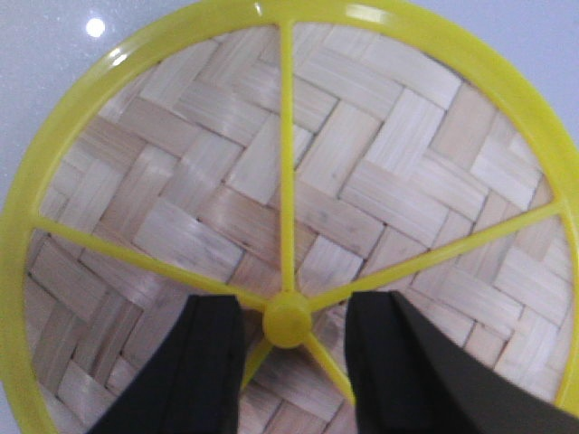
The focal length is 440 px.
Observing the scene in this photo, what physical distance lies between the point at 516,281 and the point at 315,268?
0.07 metres

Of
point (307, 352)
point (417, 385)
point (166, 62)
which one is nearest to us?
point (417, 385)

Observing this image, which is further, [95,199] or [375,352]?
[95,199]

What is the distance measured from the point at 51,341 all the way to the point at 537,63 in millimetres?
206

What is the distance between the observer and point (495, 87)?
153mm

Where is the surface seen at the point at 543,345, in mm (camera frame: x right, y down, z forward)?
(85, 46, 148)

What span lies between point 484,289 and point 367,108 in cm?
7.0

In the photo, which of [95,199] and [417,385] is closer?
[417,385]

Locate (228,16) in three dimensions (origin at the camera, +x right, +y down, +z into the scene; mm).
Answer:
(-21, -67, 158)

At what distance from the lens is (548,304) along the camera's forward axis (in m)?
0.15

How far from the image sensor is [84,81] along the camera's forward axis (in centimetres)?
16.2

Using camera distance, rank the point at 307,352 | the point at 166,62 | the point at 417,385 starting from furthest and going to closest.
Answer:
the point at 166,62, the point at 307,352, the point at 417,385

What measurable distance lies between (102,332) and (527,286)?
5.56 inches

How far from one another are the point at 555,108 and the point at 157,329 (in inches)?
6.56

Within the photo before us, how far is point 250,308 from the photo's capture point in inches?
5.40

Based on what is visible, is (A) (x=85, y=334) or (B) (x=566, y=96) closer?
(A) (x=85, y=334)

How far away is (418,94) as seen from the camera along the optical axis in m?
0.15

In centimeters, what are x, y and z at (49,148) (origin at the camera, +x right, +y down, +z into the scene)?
(-8.5, -2.1, 16.0)

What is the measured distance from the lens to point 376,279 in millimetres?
138

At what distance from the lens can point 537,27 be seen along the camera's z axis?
17.3cm

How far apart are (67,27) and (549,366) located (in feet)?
0.71

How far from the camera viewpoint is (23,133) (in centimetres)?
18.1

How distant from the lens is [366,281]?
0.451 feet
